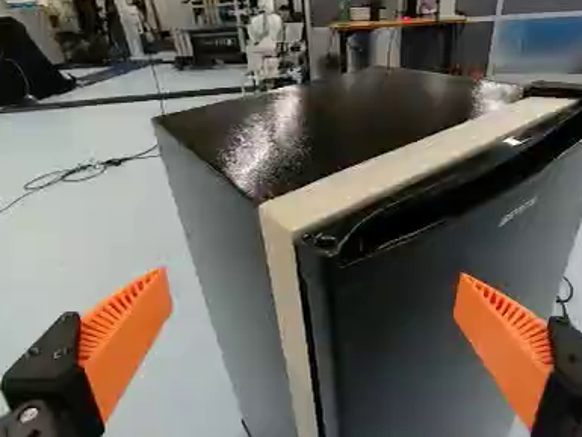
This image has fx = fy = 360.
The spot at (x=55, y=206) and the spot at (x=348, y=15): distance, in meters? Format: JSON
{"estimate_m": 2.67}
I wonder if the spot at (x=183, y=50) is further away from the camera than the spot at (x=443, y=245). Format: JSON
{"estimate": true}
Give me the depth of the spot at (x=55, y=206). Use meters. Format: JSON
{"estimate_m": 2.18}
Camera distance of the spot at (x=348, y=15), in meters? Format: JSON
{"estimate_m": 3.05}
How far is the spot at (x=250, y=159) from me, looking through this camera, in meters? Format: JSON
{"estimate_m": 0.37}
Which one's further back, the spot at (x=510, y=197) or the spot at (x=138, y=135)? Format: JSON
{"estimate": "spot at (x=138, y=135)"}
